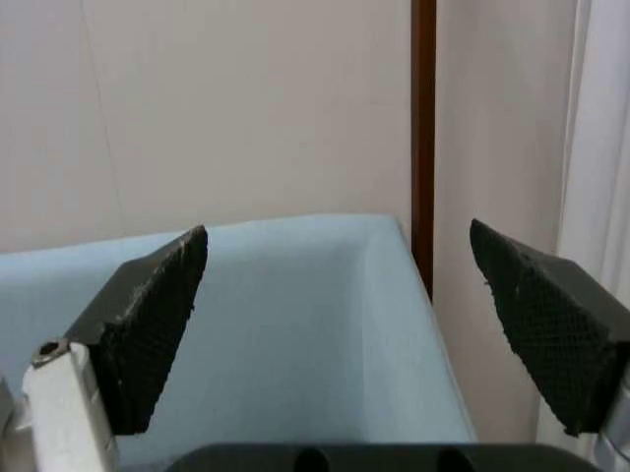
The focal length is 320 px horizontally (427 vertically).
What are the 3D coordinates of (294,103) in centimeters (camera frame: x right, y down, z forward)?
(-4.0, -23.3, 74.2)

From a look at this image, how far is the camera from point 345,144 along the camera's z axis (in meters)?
0.763

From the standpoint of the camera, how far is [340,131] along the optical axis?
757 mm

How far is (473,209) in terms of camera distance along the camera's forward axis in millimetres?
776

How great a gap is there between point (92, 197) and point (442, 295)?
2.949ft

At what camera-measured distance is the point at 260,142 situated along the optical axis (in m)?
0.759

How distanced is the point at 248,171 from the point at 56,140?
1.495ft

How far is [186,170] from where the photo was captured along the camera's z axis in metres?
0.771

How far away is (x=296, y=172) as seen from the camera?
2.545ft

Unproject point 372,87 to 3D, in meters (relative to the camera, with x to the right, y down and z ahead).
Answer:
(0.140, -0.261, 0.738)

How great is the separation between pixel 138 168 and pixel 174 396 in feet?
1.351

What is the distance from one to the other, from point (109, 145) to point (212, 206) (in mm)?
261

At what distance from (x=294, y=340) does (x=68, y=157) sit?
63.3 centimetres

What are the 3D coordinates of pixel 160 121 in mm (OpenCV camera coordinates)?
(-353, -204, 744)

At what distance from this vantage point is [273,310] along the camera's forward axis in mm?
689

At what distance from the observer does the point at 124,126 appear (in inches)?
29.34

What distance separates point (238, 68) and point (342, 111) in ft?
0.810

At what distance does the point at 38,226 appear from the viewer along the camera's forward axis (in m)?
0.792
